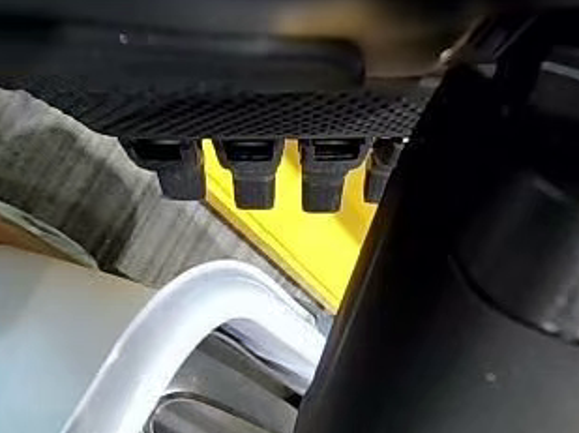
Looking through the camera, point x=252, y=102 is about 95 mm away.
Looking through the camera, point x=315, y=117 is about 101 mm away.
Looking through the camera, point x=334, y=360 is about 93 mm away.
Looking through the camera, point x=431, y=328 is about 73 mm away.
